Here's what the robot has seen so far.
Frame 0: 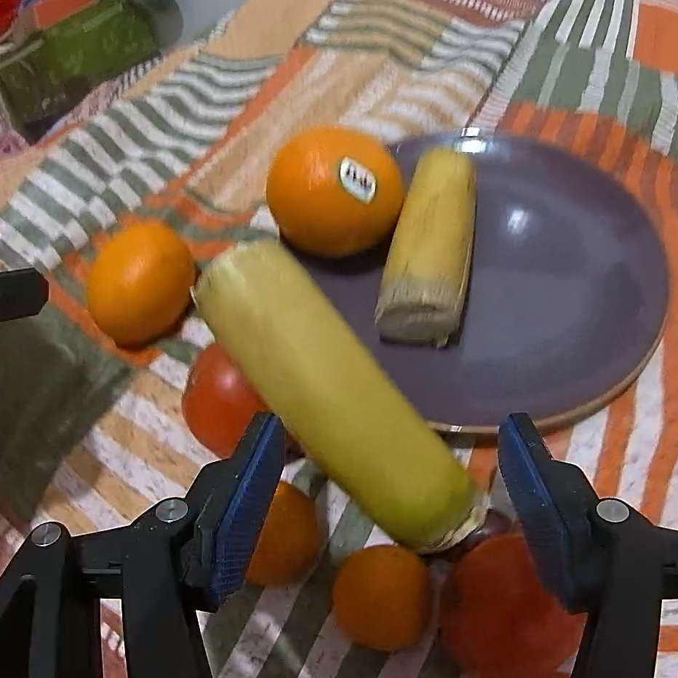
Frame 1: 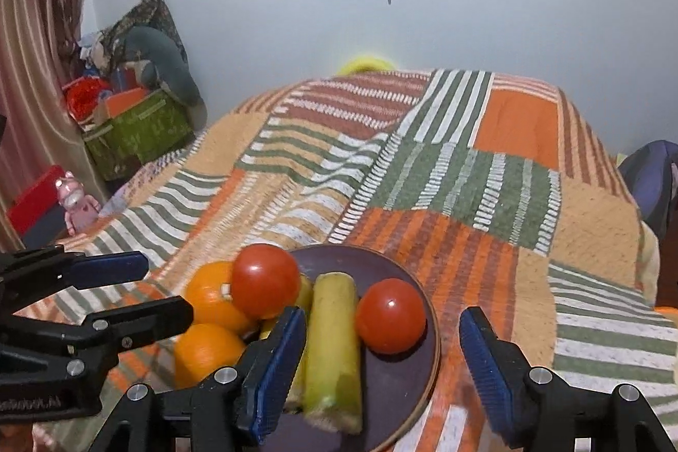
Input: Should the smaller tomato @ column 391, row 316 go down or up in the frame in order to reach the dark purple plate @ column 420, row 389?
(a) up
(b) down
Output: b
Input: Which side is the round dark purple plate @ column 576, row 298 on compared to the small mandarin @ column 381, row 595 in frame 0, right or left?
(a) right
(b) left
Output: a
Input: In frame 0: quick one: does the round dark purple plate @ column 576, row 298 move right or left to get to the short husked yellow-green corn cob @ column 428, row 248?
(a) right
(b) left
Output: b
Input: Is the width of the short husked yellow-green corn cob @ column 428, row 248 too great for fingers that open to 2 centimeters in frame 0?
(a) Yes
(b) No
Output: a
